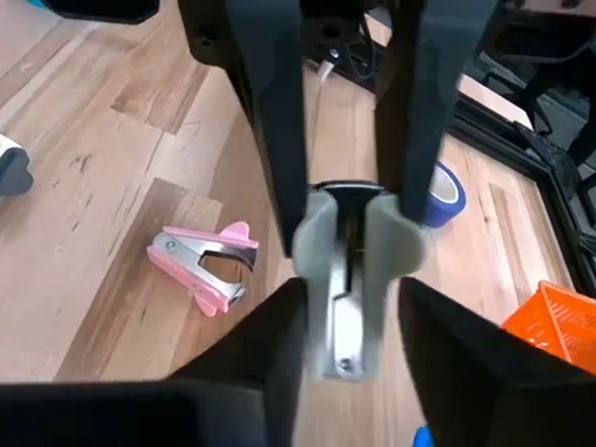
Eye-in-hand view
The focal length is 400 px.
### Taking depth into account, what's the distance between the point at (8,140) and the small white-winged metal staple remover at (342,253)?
Roughly 18.0 cm.

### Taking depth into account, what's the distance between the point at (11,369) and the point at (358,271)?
Roughly 15.5 cm.

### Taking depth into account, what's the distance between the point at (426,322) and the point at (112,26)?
Roughly 32.9 cm.

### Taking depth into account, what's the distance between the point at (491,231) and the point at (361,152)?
Roughly 15.2 cm.

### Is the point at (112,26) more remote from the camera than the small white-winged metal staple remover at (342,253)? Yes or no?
Yes

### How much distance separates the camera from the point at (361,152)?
It's roughly 36.4 cm from the lens.

